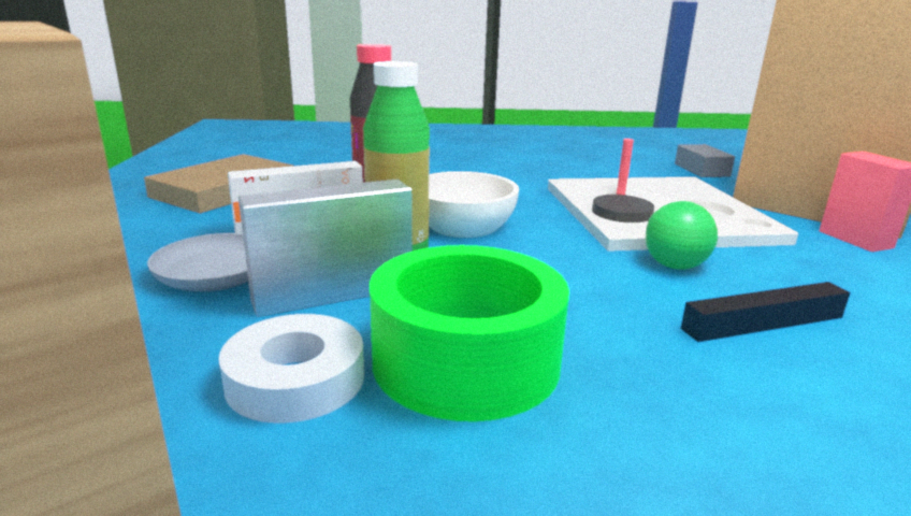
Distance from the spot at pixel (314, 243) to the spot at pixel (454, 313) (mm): 96
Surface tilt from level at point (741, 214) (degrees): 2
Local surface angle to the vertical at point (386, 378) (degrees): 0
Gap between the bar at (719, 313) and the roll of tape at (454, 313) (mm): 88
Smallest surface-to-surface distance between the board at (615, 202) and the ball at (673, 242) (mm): 12
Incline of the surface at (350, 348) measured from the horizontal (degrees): 0
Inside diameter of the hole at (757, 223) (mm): 23
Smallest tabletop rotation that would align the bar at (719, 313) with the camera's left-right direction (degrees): 18
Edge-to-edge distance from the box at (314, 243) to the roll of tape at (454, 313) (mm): 42
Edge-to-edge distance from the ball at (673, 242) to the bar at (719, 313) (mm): 57
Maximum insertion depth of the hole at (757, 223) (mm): 5
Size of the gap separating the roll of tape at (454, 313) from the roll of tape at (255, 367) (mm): 5
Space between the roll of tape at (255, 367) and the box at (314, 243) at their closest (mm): 39
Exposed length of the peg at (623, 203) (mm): 9
